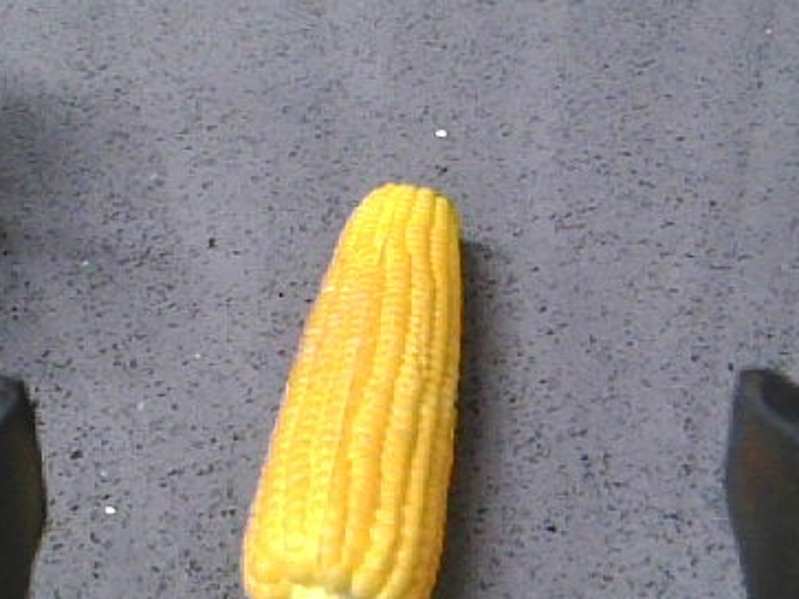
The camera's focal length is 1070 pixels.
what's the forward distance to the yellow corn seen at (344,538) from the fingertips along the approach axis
Roughly 116 mm.

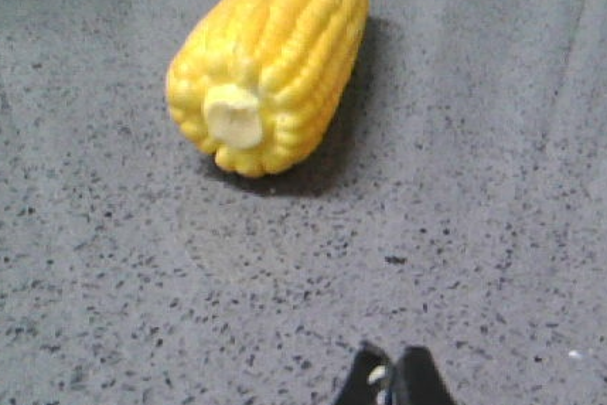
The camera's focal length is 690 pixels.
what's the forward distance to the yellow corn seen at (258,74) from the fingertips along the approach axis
Roughly 103 mm.

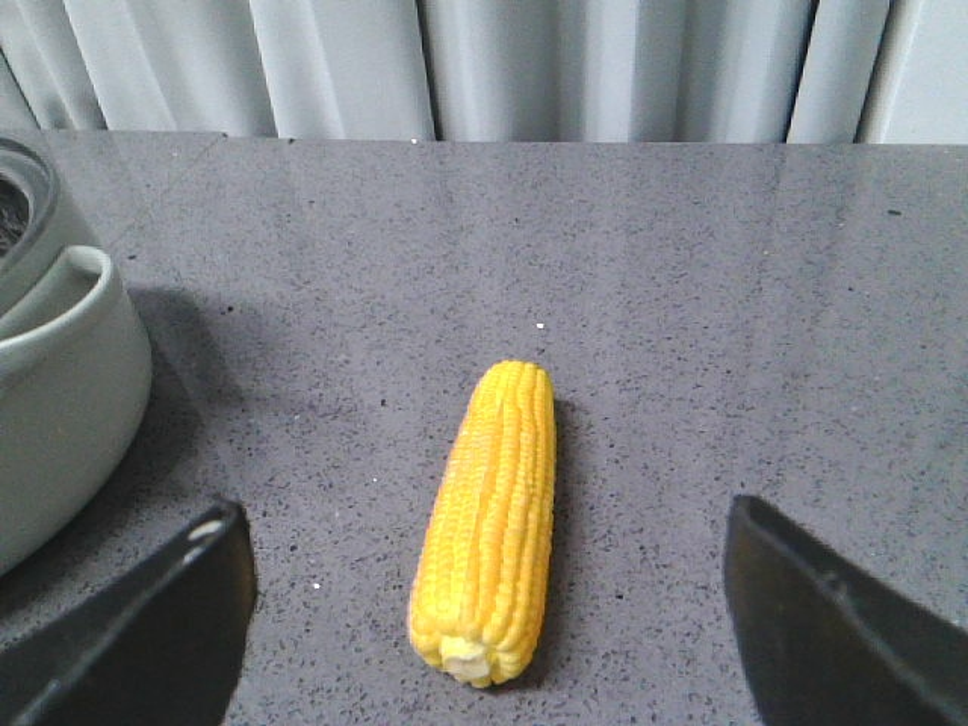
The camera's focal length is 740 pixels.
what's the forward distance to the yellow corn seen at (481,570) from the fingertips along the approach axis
Roughly 129 mm.

